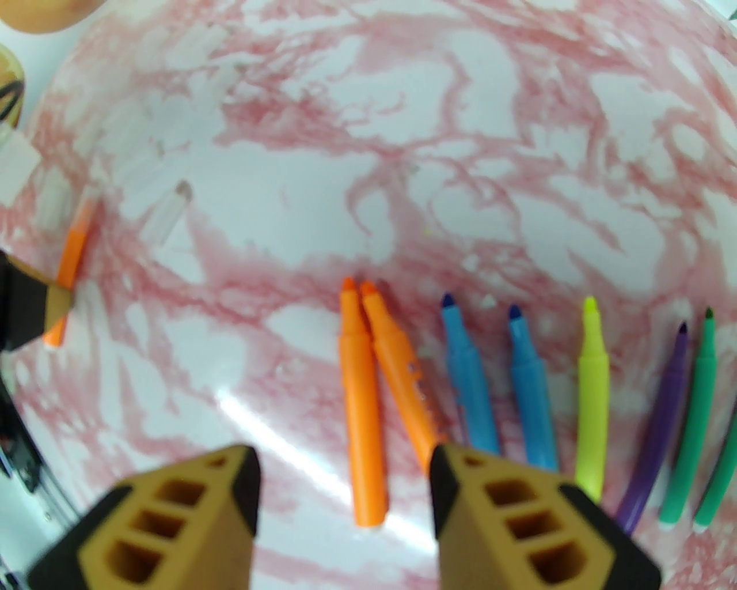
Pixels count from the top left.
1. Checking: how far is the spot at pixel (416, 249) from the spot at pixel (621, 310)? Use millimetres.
Just about 107mm.
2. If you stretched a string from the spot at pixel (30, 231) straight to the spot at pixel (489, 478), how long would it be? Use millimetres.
It's about 405mm.
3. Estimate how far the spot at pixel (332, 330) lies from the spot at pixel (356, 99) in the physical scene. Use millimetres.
Straight line: 124mm.
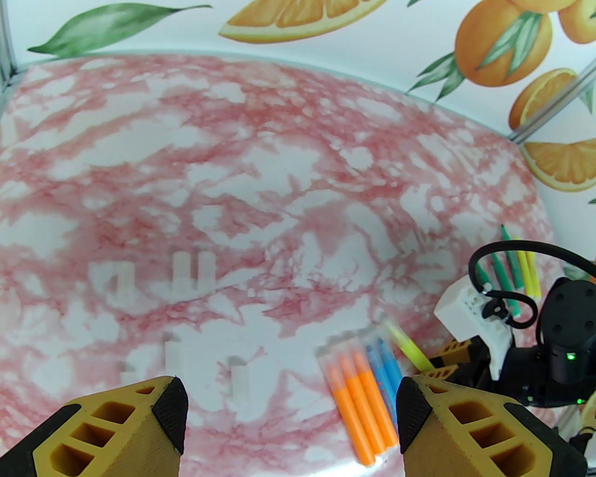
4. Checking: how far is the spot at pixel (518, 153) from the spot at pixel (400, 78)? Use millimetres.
Just about 436mm.
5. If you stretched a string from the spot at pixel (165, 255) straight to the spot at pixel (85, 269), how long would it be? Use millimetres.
It's about 79mm.
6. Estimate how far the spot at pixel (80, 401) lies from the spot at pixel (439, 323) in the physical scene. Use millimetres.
Straight line: 371mm.
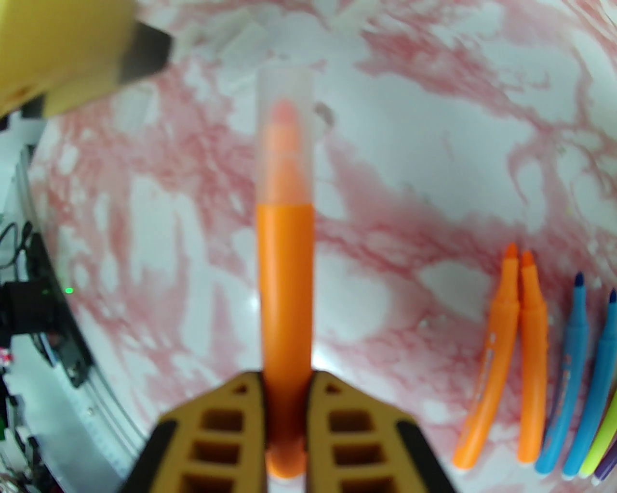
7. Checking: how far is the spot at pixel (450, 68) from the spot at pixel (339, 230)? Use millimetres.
Just about 110mm.
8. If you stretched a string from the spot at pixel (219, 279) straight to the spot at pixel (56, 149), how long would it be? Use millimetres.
It's about 307mm.
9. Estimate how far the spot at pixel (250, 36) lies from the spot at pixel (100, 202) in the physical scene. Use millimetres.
Straight line: 188mm.
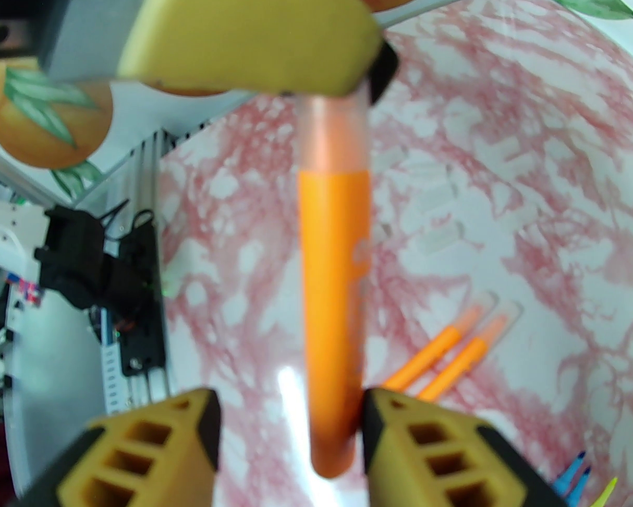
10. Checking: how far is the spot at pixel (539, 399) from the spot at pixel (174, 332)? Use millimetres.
Just about 345mm.
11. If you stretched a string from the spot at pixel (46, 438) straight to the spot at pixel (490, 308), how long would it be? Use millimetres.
It's about 632mm.
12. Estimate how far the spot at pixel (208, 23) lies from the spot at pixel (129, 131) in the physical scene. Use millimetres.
Straight line: 601mm.
